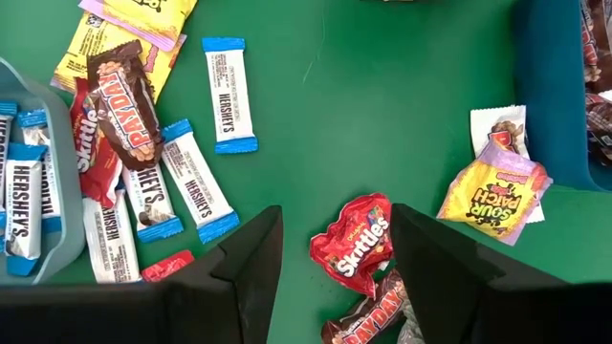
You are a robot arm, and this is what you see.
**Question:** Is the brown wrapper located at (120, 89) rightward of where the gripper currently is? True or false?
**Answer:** false

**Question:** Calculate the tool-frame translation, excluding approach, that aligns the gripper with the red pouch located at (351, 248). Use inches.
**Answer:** The alignment correction needed for the red pouch located at (351, 248) in the gripper's own frame is 1.0 in right and 3.4 in down.

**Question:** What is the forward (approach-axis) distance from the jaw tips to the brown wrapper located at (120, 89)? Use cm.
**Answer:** To be level with the brown wrapper located at (120, 89), the gripper must still advance 12.8 cm.

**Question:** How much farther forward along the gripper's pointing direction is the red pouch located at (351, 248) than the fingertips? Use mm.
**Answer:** The forward distance from the fingertips along the tool axis to the red pouch located at (351, 248) is 109 mm.

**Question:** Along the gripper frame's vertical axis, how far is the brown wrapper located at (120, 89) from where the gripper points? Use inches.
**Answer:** The up/down offset of the brown wrapper located at (120, 89) from the tool axis, in the gripper frame, is 1.3 in up.

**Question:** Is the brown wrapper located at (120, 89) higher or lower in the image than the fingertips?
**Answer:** The brown wrapper located at (120, 89) is higher in the image.

